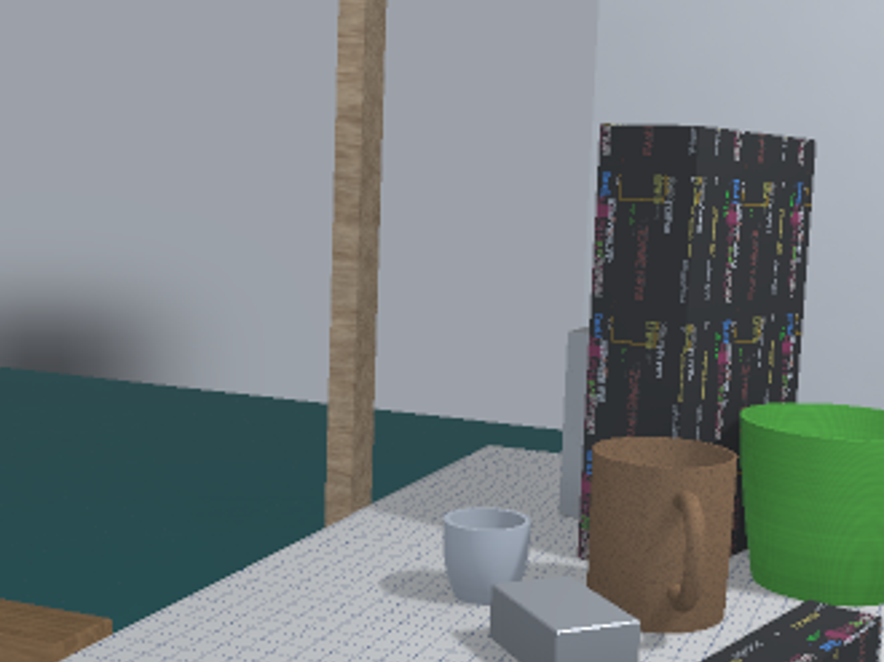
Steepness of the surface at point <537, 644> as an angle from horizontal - 90°
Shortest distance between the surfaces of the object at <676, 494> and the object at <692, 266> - 9mm
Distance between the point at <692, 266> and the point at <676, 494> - 139mm
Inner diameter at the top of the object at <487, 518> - 41mm
